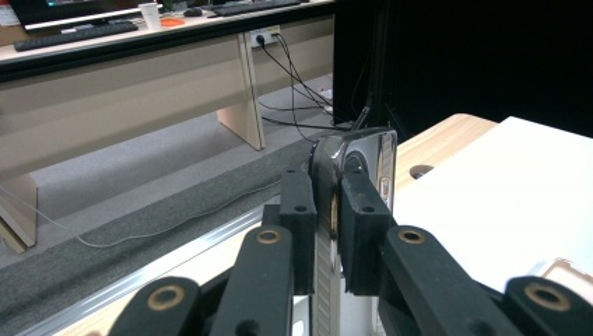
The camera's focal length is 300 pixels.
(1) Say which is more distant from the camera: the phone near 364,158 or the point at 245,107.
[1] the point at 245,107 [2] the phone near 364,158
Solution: 1
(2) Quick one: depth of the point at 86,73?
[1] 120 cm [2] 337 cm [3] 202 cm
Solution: 1
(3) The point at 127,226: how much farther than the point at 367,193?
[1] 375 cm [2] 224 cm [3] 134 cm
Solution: 3
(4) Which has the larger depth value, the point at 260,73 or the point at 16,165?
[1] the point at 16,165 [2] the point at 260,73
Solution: 2
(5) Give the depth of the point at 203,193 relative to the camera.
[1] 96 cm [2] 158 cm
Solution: 2
